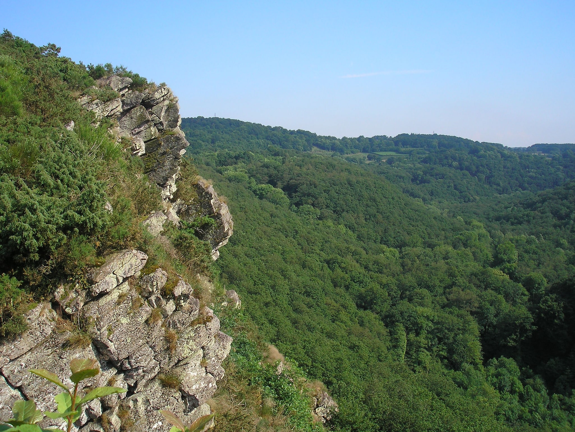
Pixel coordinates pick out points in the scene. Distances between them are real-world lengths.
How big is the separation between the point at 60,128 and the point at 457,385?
33837mm

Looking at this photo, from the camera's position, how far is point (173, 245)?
1110cm

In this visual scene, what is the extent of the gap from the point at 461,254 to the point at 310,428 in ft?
185

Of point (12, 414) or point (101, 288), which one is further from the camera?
point (101, 288)

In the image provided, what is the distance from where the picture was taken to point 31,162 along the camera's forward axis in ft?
24.6

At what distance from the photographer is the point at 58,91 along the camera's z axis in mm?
10438

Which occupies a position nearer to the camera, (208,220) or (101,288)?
(101,288)

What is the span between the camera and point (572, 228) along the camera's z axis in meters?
67.7

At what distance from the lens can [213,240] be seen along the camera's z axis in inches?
555

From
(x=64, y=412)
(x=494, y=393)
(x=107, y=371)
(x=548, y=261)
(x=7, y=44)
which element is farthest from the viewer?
(x=548, y=261)

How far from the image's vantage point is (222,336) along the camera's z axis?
8.89 m

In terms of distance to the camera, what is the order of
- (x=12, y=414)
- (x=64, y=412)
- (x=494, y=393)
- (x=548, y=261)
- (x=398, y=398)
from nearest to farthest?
(x=64, y=412) → (x=12, y=414) → (x=398, y=398) → (x=494, y=393) → (x=548, y=261)

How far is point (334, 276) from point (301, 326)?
16.6 m

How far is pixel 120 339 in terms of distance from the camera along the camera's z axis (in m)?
6.86

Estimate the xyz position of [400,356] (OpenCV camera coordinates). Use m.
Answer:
(10.89, 13.52, 35.78)

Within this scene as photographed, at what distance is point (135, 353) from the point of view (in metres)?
6.94

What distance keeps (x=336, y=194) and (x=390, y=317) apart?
38.0 metres

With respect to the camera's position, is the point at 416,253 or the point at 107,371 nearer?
the point at 107,371

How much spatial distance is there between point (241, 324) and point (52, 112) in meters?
8.70

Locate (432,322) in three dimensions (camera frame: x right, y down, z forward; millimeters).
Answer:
(16060, 11761, 41188)

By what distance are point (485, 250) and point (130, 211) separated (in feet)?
218

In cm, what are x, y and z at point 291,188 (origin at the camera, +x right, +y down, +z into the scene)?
(75, -582, 7894)

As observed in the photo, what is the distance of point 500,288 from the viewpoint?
4659 centimetres
